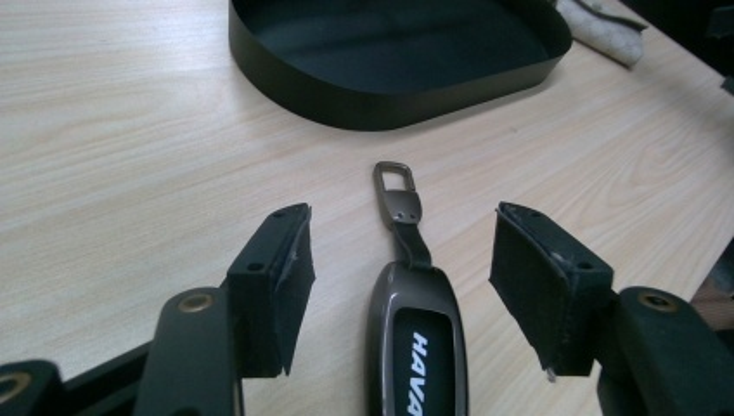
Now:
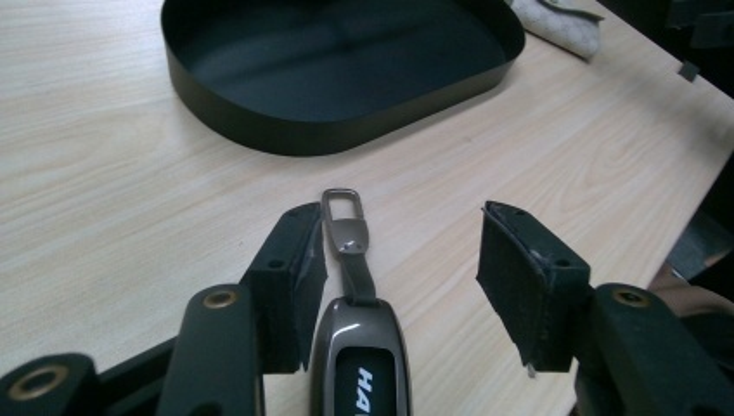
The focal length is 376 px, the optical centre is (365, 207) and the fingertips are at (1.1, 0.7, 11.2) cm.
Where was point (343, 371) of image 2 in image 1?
[399, 332]
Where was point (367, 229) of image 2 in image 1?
[420, 202]
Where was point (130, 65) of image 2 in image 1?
[195, 33]
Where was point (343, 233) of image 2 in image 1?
[396, 203]
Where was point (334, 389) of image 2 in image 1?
[393, 347]
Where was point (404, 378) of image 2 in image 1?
[461, 344]
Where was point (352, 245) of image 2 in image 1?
[406, 214]
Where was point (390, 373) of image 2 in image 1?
[446, 338]
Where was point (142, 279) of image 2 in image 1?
[200, 229]
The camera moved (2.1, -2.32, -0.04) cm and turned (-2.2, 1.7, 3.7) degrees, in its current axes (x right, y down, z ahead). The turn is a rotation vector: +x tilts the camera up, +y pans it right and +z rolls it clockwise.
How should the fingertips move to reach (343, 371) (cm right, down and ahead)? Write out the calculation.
Same point in image 1: (399, 332)
Lens distortion: small
With the camera's turn undone = (399, 332) rotated by (2.2, -1.7, -3.7) degrees = (395, 314)
Parallax in y = 314 - 371 = -57 px
Pixels from centre = 314 - 207 = 107 px
Depth = (focal length * move down - pixels from centre * move ahead) / parallax = (376 * (-2.32) - 107 * (-0.04)) / (-57) = (-872.32 - (-4.28)) / (-57) = -868.04 / (-57) = 15.2 cm
Right of the camera = (x - centre x) * depth / focal length = (343 - 365) * 15.2 / 376 = -0.9 cm
Down from the camera = (y - centre y) * depth / focal length = (371 - 207) * 15.2 / 376 = 6.6 cm
Offset = (right, down, depth) - fingertips = (-0.9, 6.6, 15.2) - (1.1, 0.7, 11.2) = (-2.0, 5.9, 4.0) cm
Between the fingers? no
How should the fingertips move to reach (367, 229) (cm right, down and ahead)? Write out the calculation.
Same point in image 1: (420, 202)
Lens distortion: small
With the camera's turn undone = (420, 202) rotated by (2.2, -1.7, -3.7) degrees = (408, 184)
Parallax in y = 184 - 229 = -45 px
Pixels from centre = 184 - 207 = -23 px
Depth = (focal length * move down - pixels from centre * move ahead) / parallax = (376 * (-2.32) - (-23) * (-0.04)) / (-45) = (-872.32 - 0.92) / (-45) = -873.24 / (-45) = 19.4 cm
Right of the camera = (x - centre x) * depth / focal length = (367 - 365) * 19.4 / 376 = 0.1 cm
Down from the camera = (y - centre y) * depth / focal length = (229 - 207) * 19.4 / 376 = 1.1 cm
Offset = (right, down, depth) - fingertips = (0.1, 1.1, 19.4) - (1.1, 0.7, 11.2) = (-1.0, 0.4, 8.2) cm
Between the fingers? no
